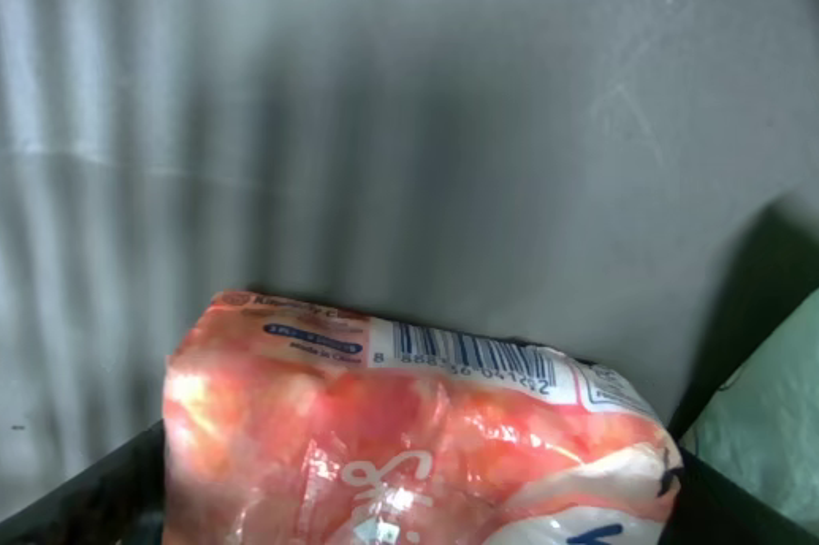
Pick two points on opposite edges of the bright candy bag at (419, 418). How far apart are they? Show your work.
Actual size ≈ 7.3 cm
Endpoints: (165, 418), (655, 418)
Size in pixels = 655 − 165 = 490 px
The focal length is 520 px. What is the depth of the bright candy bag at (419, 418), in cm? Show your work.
Distance = focal length × actual size ÷ size in pixels = 520 × 7.3 ÷ 490 = 7.7 cm
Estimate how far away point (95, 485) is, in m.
0.067
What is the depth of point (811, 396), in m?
0.076
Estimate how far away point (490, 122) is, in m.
0.080
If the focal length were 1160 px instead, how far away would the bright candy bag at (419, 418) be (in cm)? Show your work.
Distance = focal length × actual size ÷ size in pixels = 1160 × 7.3 ÷ 490 = 17.3 cm
